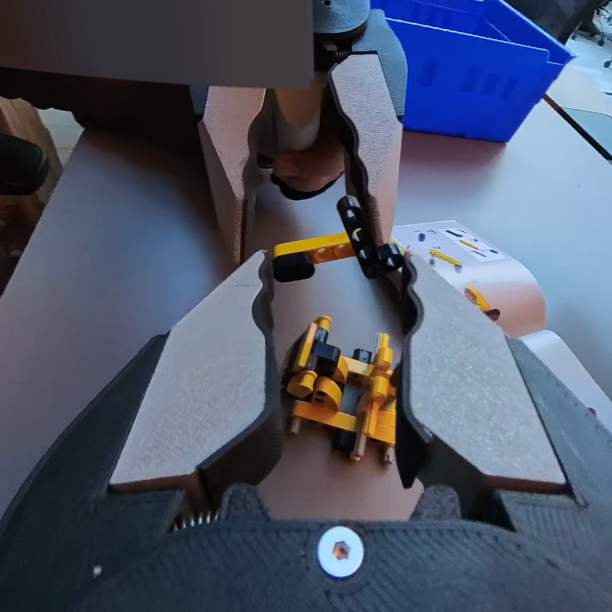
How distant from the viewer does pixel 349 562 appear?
54mm

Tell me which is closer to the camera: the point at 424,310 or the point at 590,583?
the point at 590,583

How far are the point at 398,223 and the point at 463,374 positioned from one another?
0.246 m

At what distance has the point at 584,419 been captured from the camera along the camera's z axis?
0.226 feet

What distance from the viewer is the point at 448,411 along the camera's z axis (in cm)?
7.2

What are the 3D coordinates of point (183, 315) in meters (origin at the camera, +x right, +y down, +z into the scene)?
(-0.068, 0.005, 0.227)

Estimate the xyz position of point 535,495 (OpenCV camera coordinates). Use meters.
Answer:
(0.037, 0.030, 0.059)

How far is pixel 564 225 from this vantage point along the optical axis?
1.117 ft

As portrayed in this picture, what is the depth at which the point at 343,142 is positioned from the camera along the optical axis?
0.173m

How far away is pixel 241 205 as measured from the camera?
0.147 meters

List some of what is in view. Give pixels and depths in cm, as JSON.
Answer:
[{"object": "yellow beam", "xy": [317, 253], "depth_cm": 14.8}, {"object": "blue bin", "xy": [464, 54], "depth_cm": 33.7}, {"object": "black link", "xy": [356, 230], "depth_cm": 14.5}, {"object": "model", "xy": [342, 392], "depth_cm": 19.3}]

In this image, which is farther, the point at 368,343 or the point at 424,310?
the point at 368,343

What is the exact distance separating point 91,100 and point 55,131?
5.146 feet

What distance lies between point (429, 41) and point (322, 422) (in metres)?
0.344

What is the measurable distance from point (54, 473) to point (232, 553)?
0.036 meters

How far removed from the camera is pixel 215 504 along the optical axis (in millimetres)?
69

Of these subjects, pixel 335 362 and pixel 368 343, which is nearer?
pixel 335 362

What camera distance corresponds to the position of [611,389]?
0.232 m
